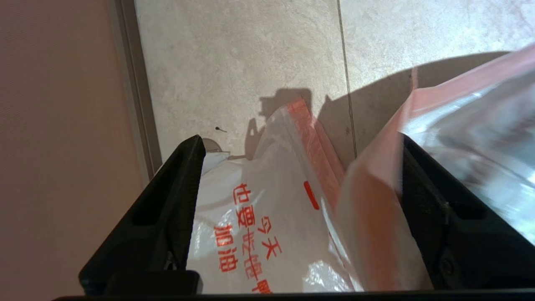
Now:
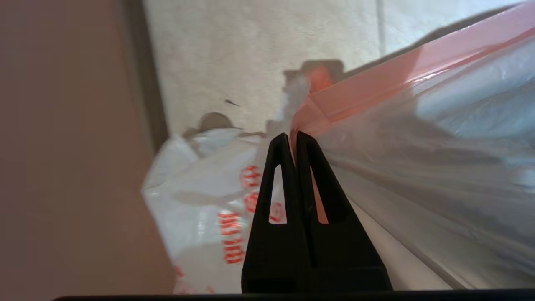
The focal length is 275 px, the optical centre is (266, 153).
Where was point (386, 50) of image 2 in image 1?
[351, 85]
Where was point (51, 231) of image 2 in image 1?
[55, 248]
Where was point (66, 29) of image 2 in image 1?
[73, 65]
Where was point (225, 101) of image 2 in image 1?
[214, 128]
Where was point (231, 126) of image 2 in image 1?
[221, 150]
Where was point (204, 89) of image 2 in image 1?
[195, 117]
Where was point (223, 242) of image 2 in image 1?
[218, 253]
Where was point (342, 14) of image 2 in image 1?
[315, 57]
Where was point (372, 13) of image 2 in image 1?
[338, 56]
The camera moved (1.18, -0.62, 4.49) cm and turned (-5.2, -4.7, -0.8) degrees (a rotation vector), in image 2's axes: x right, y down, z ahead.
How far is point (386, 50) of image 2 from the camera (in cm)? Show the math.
Match in image 1: (351, 85)
Lens distortion: small
Without the rotation = (351, 85) rotated by (5.2, 4.7, 0.8) degrees = (380, 57)
Shift in y = 57 - 50 = 7 px, too small to triangulate
Depth by eye ≈ 29.9 cm
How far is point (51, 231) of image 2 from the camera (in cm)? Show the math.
Match in image 1: (55, 248)
Lens distortion: small
Without the rotation = (55, 248) rotated by (5.2, 4.7, 0.8) degrees = (92, 214)
Shift in x = 92 - 51 = 41 px
Pixels from centre = 92 - 266 = -174 px
Depth = (focal length × move right - pixels from centre × move ahead) / shift = (275 × 1.18 - (-174) × 4.49) / 41 = (324.5 - (-781.26)) / 41 = 1105.76 / 41 = 27.0 cm
